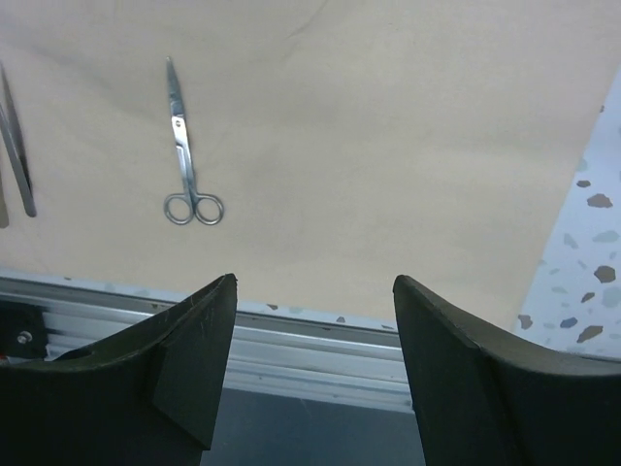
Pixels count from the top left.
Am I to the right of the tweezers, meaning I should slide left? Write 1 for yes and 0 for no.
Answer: 1
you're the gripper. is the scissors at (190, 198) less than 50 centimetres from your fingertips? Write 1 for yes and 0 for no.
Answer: 1
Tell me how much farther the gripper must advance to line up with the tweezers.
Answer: about 19.4 centimetres
